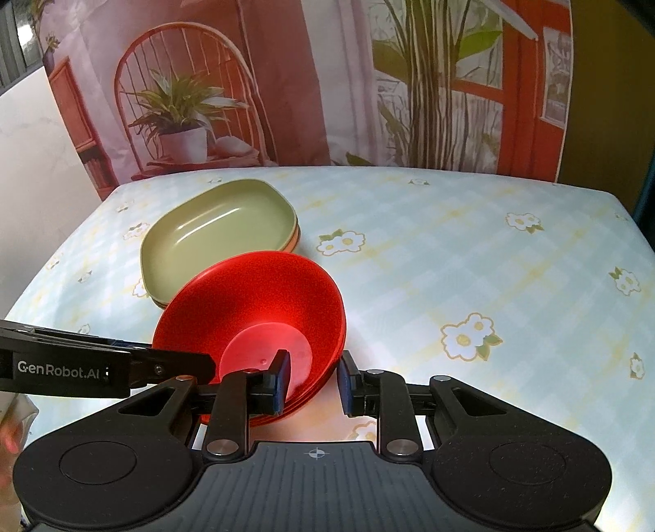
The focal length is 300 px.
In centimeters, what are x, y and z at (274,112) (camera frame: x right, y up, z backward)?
(-6.8, 30.8, -48.1)

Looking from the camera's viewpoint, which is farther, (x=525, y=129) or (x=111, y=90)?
(x=111, y=90)

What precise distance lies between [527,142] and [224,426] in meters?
0.494

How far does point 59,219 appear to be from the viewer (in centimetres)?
87.0

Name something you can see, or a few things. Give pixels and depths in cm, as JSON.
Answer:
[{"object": "flowered bench", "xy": [491, 266], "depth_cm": 23.9}]

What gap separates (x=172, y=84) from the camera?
0.478 meters

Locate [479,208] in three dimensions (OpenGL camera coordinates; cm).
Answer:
(18.7, 8.8, -30.2)

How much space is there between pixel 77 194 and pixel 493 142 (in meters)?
1.301

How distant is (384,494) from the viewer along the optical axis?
0.044 m

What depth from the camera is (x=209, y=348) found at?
0.187m

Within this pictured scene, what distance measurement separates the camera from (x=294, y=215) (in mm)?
253

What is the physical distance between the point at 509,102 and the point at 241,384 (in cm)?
46.8

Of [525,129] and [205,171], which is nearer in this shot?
[525,129]

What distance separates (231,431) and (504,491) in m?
0.059

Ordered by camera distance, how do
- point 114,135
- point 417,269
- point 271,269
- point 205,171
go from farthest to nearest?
point 114,135 → point 205,171 → point 417,269 → point 271,269

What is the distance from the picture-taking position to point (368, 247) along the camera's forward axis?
28.3 centimetres

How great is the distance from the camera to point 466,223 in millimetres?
286

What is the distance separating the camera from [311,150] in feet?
1.704
